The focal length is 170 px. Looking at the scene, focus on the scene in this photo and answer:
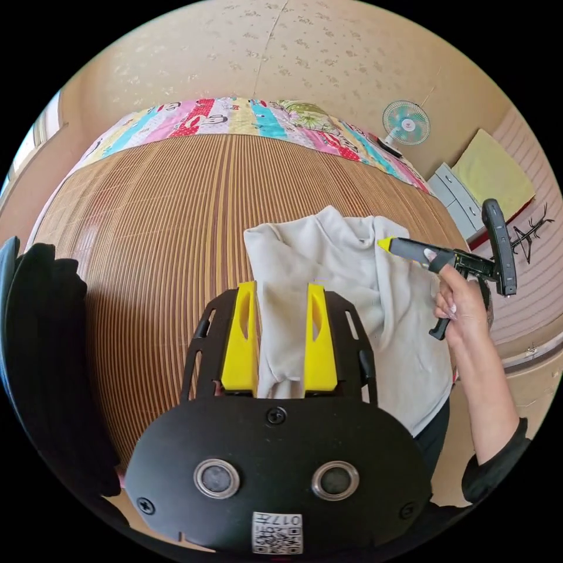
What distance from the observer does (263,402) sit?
5.0 centimetres

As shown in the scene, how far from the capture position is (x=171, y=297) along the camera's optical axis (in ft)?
0.680

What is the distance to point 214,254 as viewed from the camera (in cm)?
24.9

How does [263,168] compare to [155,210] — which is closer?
[155,210]

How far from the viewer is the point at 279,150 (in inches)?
16.86

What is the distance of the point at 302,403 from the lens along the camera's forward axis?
0.049m

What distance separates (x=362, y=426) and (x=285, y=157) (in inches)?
22.93

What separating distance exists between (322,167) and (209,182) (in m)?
0.363

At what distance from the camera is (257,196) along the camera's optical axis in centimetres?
32.1

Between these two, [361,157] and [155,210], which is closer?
[155,210]

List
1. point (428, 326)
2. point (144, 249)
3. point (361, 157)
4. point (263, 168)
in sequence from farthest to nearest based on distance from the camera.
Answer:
point (361, 157)
point (263, 168)
point (428, 326)
point (144, 249)

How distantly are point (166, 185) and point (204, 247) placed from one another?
21.4 cm

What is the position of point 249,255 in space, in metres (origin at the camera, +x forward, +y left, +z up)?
(0.251, 0.054, 0.046)

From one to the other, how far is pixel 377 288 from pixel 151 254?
1.341 ft

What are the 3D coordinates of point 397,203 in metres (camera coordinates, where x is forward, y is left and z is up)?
(0.505, -0.440, 0.321)

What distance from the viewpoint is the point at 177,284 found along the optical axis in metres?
0.217

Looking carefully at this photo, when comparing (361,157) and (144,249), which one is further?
(361,157)

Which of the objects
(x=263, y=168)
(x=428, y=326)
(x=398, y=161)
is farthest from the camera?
(x=398, y=161)

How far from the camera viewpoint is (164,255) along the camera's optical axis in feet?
0.737

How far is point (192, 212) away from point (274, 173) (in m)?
0.236

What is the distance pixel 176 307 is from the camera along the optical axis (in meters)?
0.206

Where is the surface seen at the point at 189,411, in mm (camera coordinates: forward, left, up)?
(43, 34, -45)

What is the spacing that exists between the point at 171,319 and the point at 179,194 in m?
0.255
